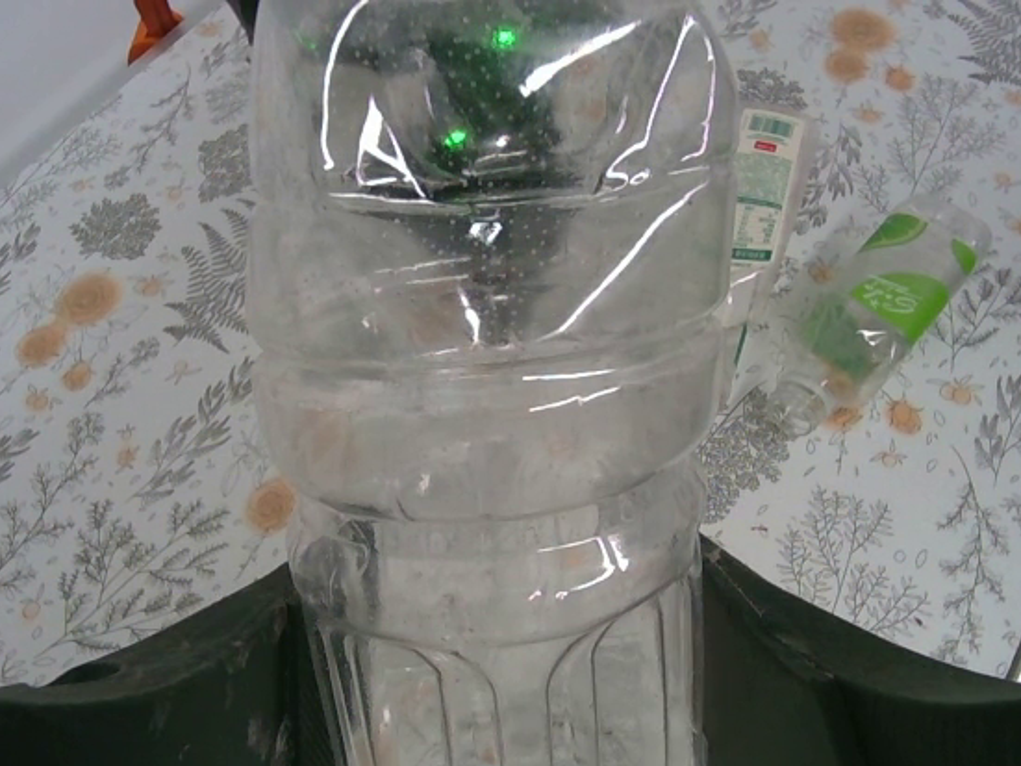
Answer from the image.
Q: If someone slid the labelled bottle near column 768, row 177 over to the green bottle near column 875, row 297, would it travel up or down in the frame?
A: down
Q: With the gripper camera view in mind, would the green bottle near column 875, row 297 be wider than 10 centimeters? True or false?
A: false
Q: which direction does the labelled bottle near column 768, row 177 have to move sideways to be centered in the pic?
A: left
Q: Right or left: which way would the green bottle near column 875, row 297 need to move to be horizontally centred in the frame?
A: left
